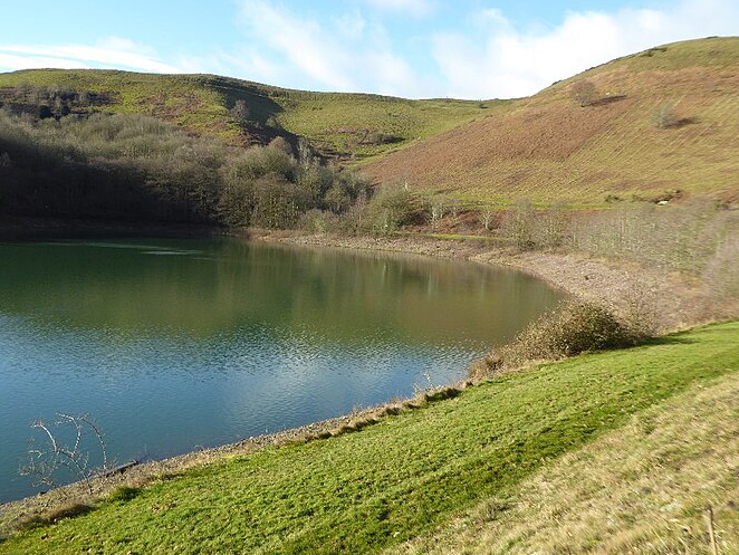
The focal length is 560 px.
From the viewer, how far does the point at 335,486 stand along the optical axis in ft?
34.0

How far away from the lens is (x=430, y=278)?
5688cm

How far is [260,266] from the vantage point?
6027 centimetres

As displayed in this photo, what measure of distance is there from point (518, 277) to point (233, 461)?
4877 cm

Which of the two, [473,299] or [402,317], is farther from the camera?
[473,299]

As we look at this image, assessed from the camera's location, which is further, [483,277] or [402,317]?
[483,277]

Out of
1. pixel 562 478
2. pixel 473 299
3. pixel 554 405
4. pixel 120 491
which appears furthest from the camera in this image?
pixel 473 299

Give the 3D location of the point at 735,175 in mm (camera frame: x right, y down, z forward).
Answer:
(47995, -13323, 75010)

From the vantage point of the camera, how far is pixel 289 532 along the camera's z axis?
8756 mm

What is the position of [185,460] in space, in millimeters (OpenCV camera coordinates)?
(-4819, 4806, 14616)

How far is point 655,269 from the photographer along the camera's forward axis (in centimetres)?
4592

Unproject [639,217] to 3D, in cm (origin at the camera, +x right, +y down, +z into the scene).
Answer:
(2448, -546, 5168)

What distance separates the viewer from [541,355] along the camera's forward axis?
22.5 meters

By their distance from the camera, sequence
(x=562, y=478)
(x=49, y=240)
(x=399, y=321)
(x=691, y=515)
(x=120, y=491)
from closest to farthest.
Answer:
(x=691, y=515)
(x=562, y=478)
(x=120, y=491)
(x=399, y=321)
(x=49, y=240)

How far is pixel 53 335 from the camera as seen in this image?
91.0 feet

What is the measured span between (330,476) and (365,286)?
39.5 meters

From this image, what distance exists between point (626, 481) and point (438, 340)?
904 inches

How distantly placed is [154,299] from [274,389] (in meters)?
20.2

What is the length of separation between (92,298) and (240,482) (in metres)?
30.7

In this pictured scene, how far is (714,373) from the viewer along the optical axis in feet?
48.6

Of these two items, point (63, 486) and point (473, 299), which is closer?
point (63, 486)

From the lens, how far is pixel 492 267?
219 ft

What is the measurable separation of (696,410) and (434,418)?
6.06 m
